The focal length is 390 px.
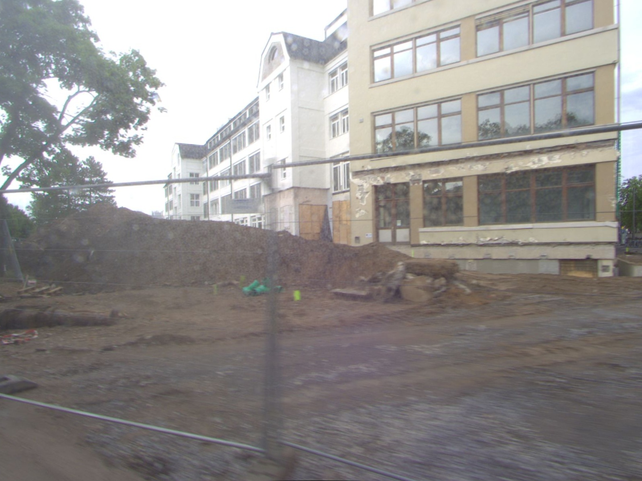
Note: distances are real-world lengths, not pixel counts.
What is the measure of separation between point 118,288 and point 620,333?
1274 centimetres

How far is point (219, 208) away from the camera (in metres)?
66.0

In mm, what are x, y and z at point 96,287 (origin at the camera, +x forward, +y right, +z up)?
(12796, -7348, -1481)

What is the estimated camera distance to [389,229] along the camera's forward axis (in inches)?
929

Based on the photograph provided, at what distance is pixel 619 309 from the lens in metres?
8.46

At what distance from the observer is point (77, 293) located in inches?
456

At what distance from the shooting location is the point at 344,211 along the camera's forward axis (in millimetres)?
34802

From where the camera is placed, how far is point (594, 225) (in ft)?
59.7

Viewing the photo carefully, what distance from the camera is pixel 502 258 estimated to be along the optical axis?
20.2m

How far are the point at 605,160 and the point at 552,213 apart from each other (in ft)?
9.79

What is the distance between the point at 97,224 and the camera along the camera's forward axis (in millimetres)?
26950

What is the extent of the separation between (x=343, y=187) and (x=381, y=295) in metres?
26.6

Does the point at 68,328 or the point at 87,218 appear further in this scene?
the point at 87,218

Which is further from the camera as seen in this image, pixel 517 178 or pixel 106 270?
pixel 517 178

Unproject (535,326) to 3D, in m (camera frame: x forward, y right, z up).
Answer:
(7.01, 3.80, -1.47)

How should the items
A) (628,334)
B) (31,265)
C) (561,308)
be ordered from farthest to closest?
(31,265) > (561,308) > (628,334)

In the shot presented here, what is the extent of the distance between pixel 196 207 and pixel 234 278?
6515 cm

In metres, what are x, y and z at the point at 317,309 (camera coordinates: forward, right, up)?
(8.58, -0.09, -1.44)

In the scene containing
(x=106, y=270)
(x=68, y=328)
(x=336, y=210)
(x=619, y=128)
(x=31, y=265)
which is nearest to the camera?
(x=619, y=128)

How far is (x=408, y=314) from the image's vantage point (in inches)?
316

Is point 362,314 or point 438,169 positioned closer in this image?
point 362,314

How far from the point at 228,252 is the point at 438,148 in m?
13.2

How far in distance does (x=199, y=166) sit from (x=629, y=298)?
73525mm
